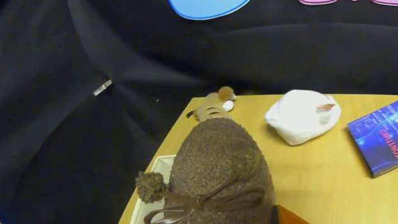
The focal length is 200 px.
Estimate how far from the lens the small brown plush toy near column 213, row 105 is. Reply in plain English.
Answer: 64.8 centimeters, roughly.
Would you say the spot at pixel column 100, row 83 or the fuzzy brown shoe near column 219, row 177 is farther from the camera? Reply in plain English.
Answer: The spot at pixel column 100, row 83 lies farther out.
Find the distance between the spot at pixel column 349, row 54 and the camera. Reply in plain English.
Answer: Approximately 49.4 centimeters.
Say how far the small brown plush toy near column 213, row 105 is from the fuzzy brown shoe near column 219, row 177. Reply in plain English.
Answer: Roughly 52.5 centimeters in a straight line.
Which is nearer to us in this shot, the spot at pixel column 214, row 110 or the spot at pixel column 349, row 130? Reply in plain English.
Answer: The spot at pixel column 349, row 130, by the look of it.
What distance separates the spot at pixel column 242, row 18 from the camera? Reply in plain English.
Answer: Depth: 57.4 centimeters.
